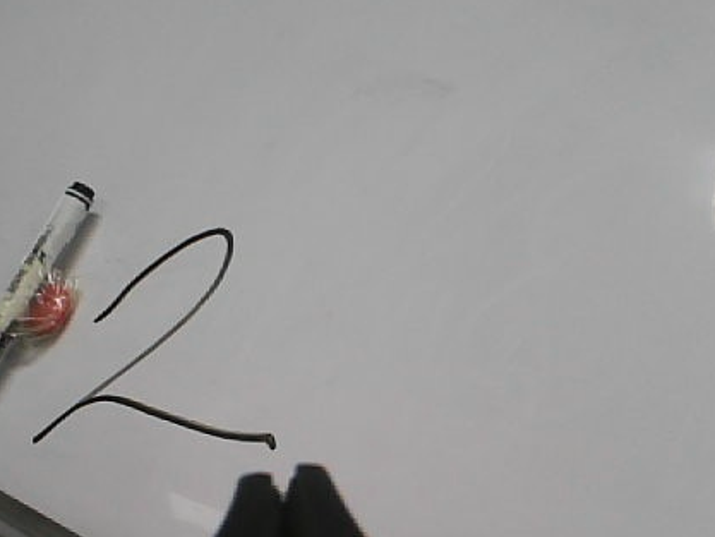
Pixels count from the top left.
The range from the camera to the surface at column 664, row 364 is 305 millimetres.
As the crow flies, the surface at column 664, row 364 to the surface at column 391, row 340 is 104 millimetres.
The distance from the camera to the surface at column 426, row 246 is 364 millimetres.
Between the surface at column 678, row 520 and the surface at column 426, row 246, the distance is 144 millimetres.
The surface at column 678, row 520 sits 284 millimetres from the camera.
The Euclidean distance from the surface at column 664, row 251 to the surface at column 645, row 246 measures 7 millimetres.
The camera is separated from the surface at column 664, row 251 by 322 millimetres.
